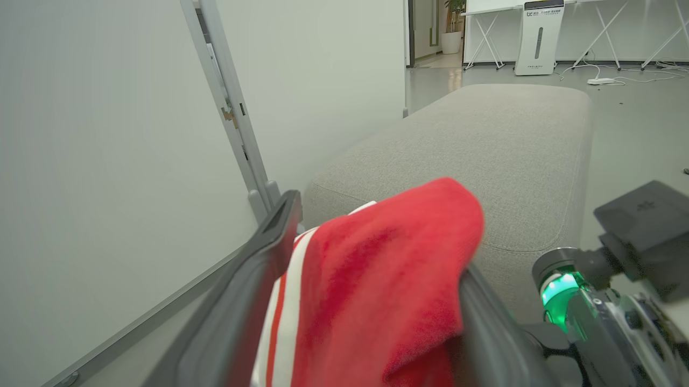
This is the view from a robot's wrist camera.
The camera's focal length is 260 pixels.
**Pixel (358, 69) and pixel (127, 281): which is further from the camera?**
Out of pixel (358, 69) and pixel (127, 281), the one further from the camera is pixel (358, 69).

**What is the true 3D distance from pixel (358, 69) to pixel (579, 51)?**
A string stretched from pixel (358, 69) to pixel (579, 51) would measure 313.3 centimetres.

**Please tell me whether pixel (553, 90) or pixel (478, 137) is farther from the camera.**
Checking pixel (553, 90) against pixel (478, 137), the farther from the camera turns out to be pixel (553, 90).

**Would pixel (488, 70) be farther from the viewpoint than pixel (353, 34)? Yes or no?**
yes

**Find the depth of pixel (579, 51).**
Looking through the camera, pixel (579, 51) is about 273.3 centimetres away.

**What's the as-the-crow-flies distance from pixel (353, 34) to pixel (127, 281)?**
Measured point to point, pixel (353, 34) and pixel (127, 281) are 107.0 centimetres apart.

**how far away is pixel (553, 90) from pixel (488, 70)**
The 3D distance between pixel (488, 70) and pixel (553, 90) comes to 298.7 centimetres.

